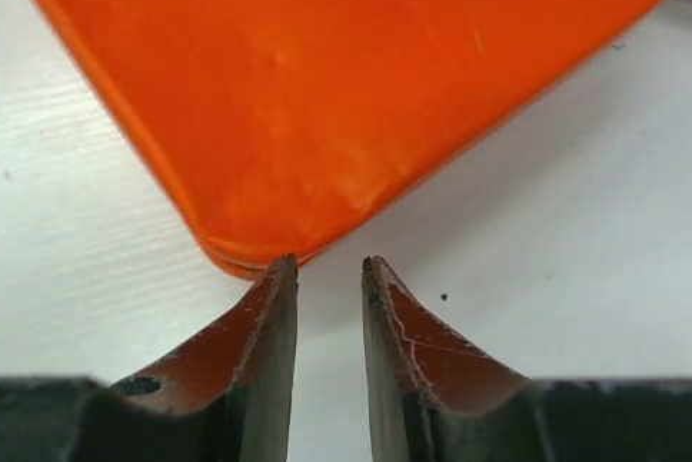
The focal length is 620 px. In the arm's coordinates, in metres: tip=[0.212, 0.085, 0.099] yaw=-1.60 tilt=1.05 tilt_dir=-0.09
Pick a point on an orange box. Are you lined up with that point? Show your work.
Orange box: at (318, 9)
Where the gripper would land if lowered vertically: (304, 278)
Error right in the image: about 0.000 m
Error up in the image: about 0.081 m
Image right, in the arm's axes = (cos(yaw), sin(yaw)) = (cos(-1.60), sin(-1.60)) = (-0.029, -1.000)
Image up, in the arm's axes = (-sin(yaw), cos(yaw)) = (1.000, -0.029)
Move = error right * image right + error up * image up = 0.000 * (-0.029, -1.000) + 0.081 * (1.000, -0.029) = (0.081, -0.002) m
Target = tip + move = (0.212, 0.085) + (0.081, -0.002) = (0.293, 0.083) m
Distance to move = sqrt(0.081^2 + (-0.002)^2) = 0.081 m
Lined up (within 0.02 m)? 0.081 >= 0.02, so no
